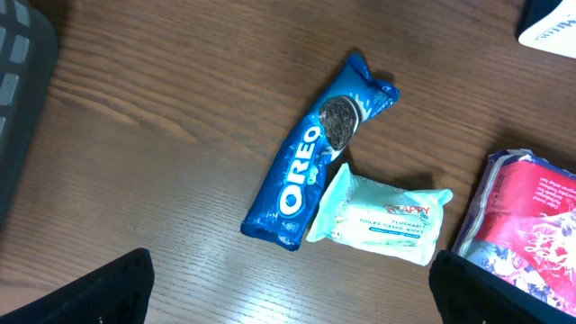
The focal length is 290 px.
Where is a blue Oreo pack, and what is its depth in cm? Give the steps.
Location: (314, 154)
Edges: (262, 238), (371, 74)
Size in the image = √((371 - 262)² + (238 - 74)²) = 197 px
True size ≈ 18.7 cm
Distance from the camera = focal length · true size / size in the image = 290 · 18.7 / 197 = 27.5 cm
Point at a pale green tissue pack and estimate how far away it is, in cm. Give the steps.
Location: (382, 217)
Edges: (321, 200), (439, 231)
Size in the image = √((439 - 321)² + (231 - 200)²) = 122 px
True size ≈ 11.2 cm
Distance from the camera = focal length · true size / size in the image = 290 · 11.2 / 122 = 26.6 cm
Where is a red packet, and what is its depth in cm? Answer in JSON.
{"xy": [527, 216], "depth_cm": 23.7}
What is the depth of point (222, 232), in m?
0.297
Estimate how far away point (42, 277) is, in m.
0.296
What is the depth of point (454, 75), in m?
0.291
